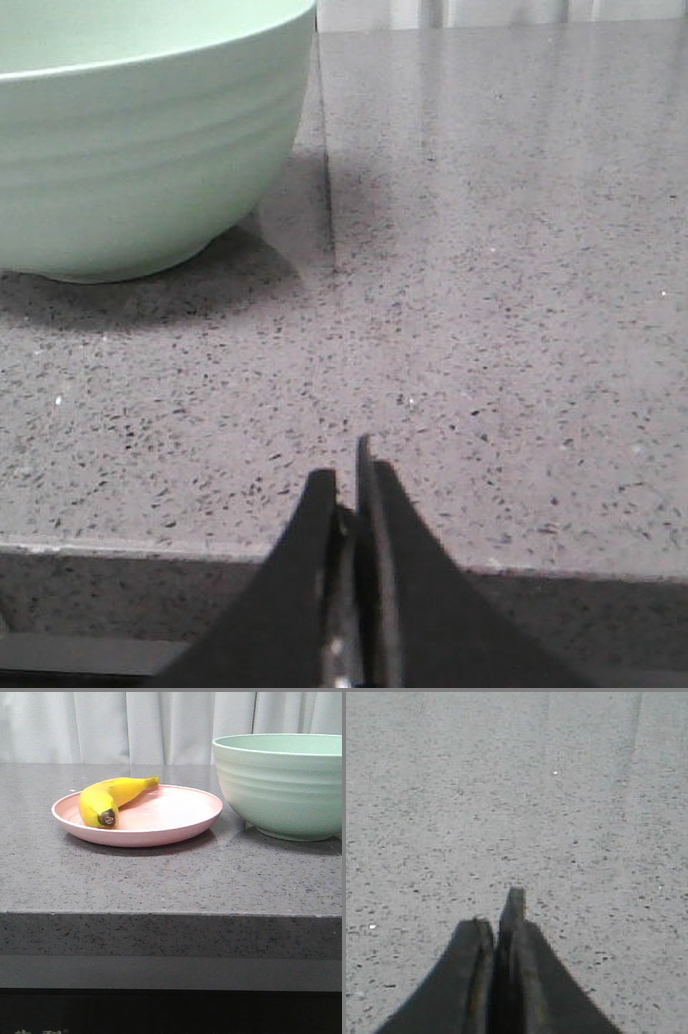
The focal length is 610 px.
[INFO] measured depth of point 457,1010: 9 cm
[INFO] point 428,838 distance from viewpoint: 31 cm
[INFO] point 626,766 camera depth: 42 cm
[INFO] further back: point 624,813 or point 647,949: point 624,813
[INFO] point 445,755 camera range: 42 cm
